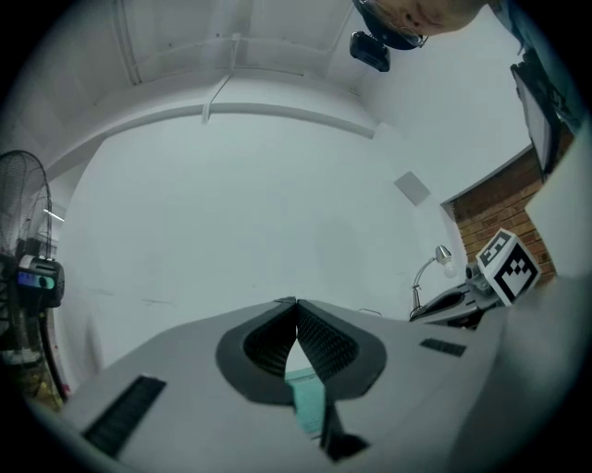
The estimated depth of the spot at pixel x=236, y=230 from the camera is 465 millimetres.
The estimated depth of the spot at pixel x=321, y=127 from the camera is 810 millimetres.
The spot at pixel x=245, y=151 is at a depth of 587 millimetres.
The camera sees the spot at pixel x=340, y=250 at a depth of 536 millimetres.
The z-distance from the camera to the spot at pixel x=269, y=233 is 491 millimetres.
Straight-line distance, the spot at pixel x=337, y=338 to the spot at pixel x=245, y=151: 743 millimetres.
